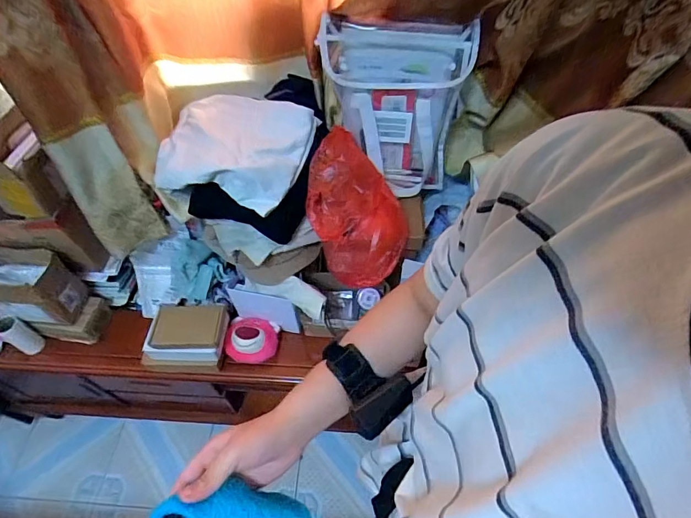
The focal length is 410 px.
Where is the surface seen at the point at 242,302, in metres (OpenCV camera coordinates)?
(-0.220, 0.092, 0.864)

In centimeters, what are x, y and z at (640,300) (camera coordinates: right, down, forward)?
(12.3, 1.7, 16.9)

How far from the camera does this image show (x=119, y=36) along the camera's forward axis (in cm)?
68.6

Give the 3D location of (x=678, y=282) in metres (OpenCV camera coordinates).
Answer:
(0.131, 0.009, 0.160)

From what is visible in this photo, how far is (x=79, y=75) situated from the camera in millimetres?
633

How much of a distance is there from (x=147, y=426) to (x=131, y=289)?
0.667m

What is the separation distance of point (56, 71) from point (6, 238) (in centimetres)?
38.6

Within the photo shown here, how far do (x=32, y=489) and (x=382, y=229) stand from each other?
4.711 feet

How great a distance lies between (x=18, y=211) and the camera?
29.37 inches

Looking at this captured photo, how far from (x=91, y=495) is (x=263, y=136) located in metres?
1.273

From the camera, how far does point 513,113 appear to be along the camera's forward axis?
0.732 meters

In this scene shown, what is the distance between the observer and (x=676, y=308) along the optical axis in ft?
0.515

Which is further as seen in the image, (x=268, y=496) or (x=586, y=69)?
(x=586, y=69)

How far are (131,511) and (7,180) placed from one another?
1057mm

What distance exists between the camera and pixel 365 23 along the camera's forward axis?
0.700 meters

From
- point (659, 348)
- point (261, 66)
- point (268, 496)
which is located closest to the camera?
point (659, 348)

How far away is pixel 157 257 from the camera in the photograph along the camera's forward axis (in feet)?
3.004

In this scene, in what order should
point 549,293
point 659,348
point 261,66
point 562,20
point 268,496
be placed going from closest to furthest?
point 659,348 < point 549,293 < point 268,496 < point 562,20 < point 261,66

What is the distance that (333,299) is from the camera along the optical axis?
0.908 metres

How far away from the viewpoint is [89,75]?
0.648 m

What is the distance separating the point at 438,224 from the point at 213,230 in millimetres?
496

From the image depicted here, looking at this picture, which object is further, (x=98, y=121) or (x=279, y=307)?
(x=279, y=307)

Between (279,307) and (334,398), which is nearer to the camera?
(334,398)
